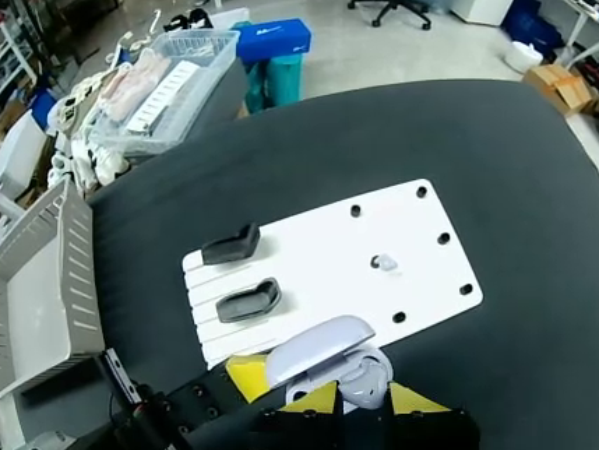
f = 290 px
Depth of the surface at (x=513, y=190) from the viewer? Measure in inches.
About 12.6 inches.
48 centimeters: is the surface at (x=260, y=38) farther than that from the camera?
Yes.
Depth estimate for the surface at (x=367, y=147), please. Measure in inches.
About 14.2 inches.
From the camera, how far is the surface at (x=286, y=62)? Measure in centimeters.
About 113.9 centimeters.
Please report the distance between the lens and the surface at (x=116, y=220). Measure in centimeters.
About 36.7 centimeters.
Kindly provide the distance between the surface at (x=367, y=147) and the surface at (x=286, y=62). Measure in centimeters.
About 99.9 centimeters.
